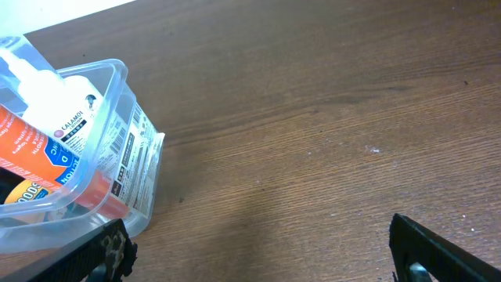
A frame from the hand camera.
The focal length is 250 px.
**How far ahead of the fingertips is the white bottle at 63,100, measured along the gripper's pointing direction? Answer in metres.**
0.119 meters

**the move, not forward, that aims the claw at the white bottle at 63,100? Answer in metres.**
left 0.145 meters, then up 0.017 meters

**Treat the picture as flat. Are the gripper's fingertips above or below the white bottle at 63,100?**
below

